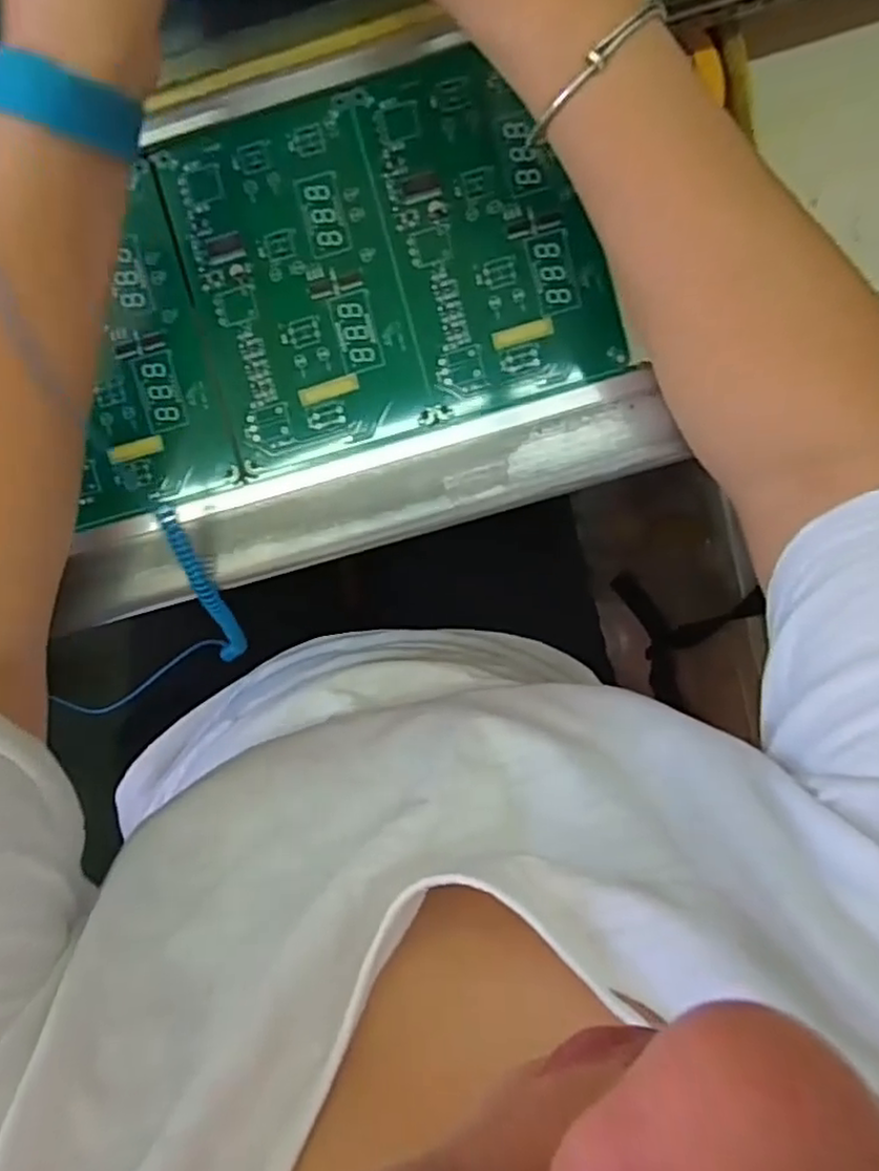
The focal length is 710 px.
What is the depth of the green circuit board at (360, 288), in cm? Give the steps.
Edge pixels: (197, 312), (577, 201)
Real span: about 20.0 cm
Span in pixels = sqrt((577 - 197)^2 + (312 - 201)^2) = 396 px
Distance = focal length * real span / span in pixels = 710 * 20.0 / 396 = 35.9 cm
